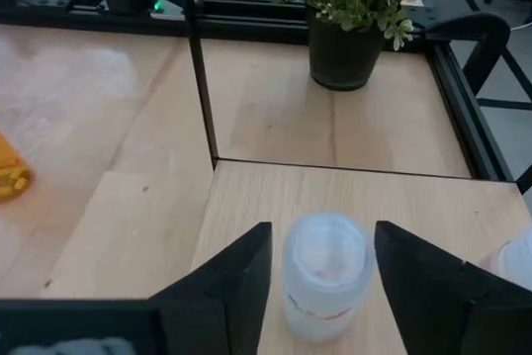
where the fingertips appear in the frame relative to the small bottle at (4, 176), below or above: below
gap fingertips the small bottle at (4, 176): 251 mm
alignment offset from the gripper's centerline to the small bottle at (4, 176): left 220 mm, down 24 mm
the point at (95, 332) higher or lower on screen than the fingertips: lower
